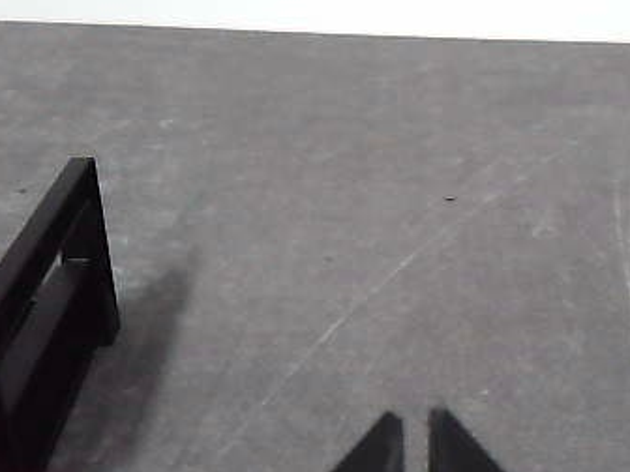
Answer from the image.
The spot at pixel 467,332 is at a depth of 358 millimeters.
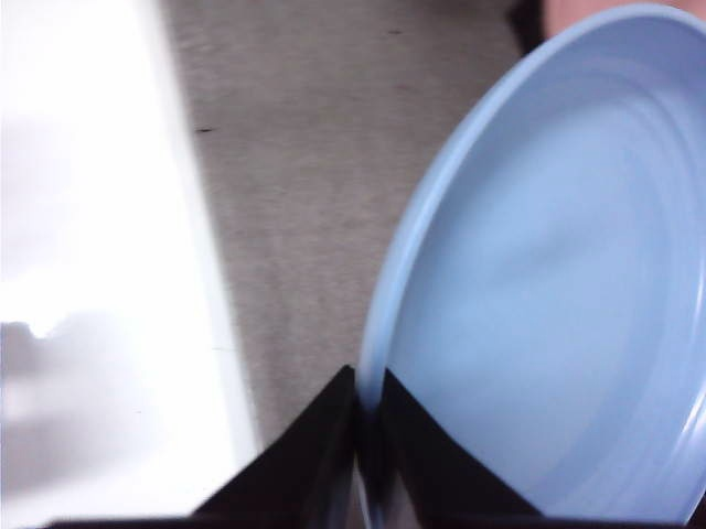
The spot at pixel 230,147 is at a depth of 303 millimeters.
